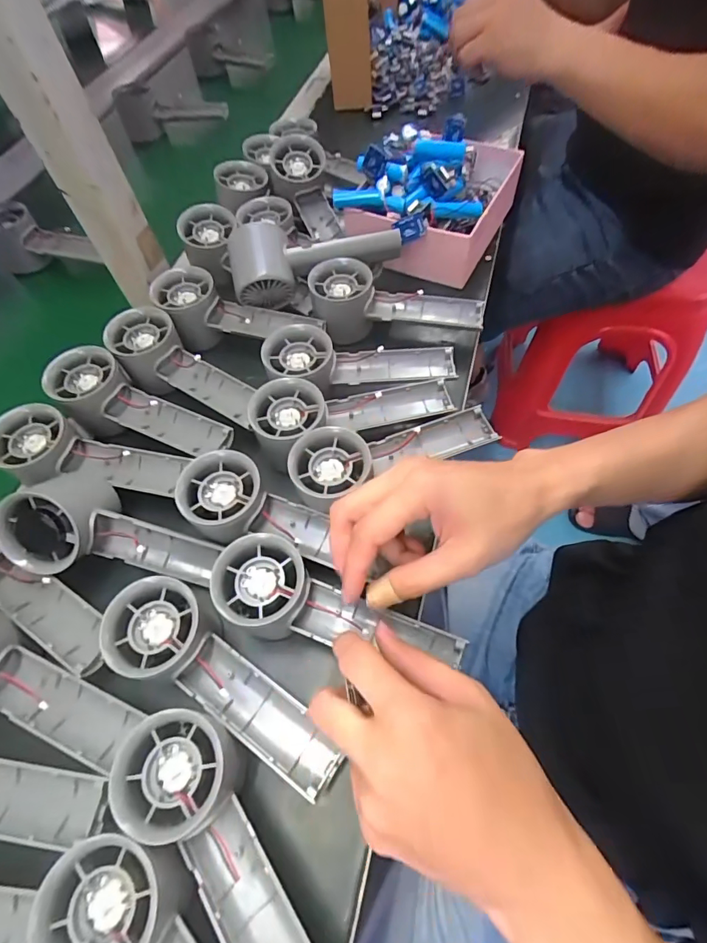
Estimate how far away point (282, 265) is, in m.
0.42
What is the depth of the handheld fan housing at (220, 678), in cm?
27.7
